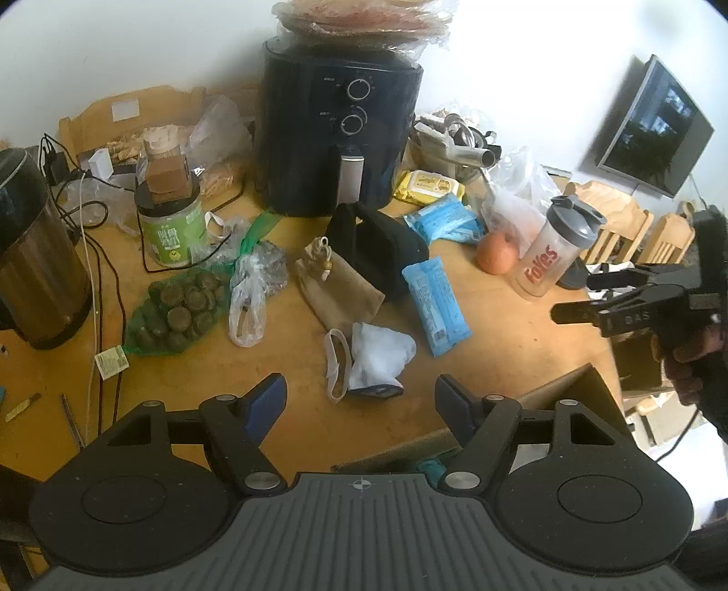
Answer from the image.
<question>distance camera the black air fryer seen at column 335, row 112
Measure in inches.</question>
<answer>15.6</answer>
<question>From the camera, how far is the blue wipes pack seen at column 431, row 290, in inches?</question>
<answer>17.3</answer>
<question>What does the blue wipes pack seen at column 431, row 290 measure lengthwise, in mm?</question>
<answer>120</answer>
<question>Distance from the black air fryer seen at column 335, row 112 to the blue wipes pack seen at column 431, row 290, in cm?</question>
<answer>27.0</answer>
